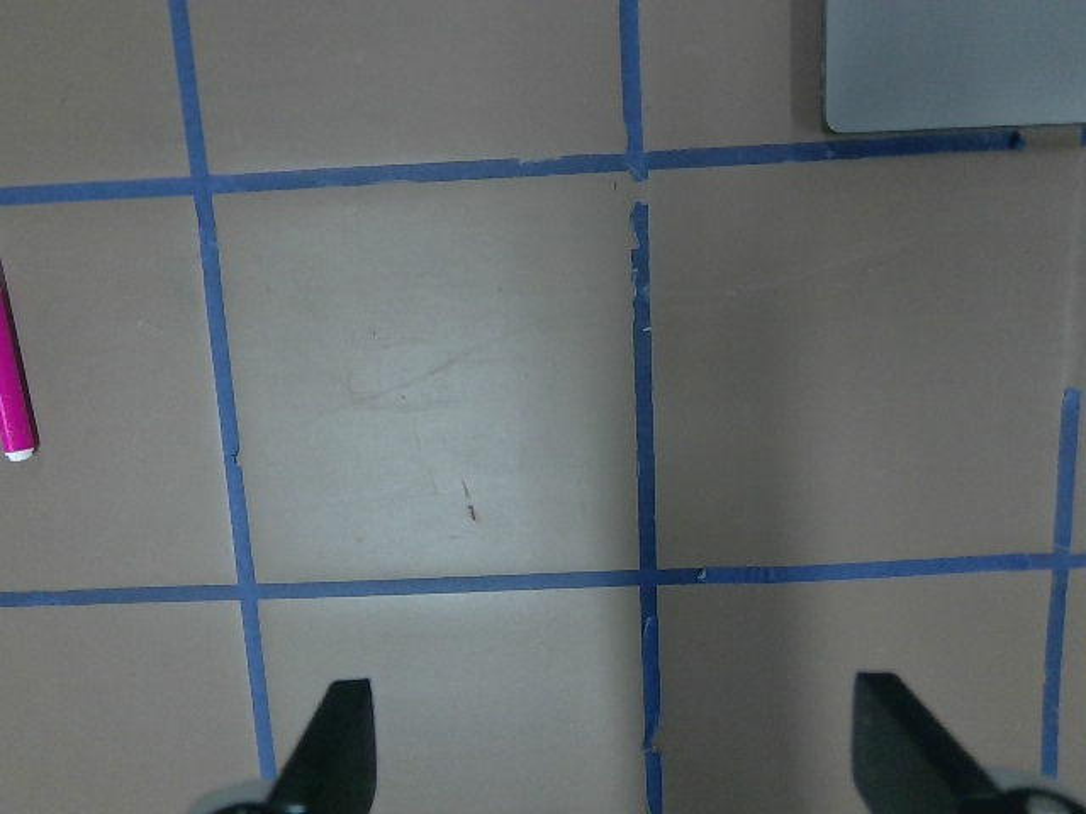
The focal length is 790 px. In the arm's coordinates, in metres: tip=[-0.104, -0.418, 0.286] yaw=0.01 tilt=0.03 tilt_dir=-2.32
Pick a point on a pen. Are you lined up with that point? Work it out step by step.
Pen: pixel (14, 382)
Going straight down, the gripper lands at: (583, 439)
Gap right in the image: about -0.326 m
Gap up in the image: about 0.040 m
Image right, in the arm's axes = (cos(yaw), sin(yaw)) = (cos(0.01), sin(0.01)) = (1.000, 0.010)
Image up, in the arm's axes = (-sin(yaw), cos(yaw)) = (-0.010, 1.000)
Move = gap right * image right + gap up * image up = -0.326 * (1.000, 0.010) + 0.040 * (-0.010, 1.000) = (-0.326, 0.037) m
Goal = tip + move = (-0.104, -0.418) + (-0.326, 0.037) = (-0.430, -0.381) m
Length of the move = sqrt((-0.326)^2 + 0.037^2) = 0.328 m
Lined up (within 0.02 m)? 0.328 >= 0.02, so no
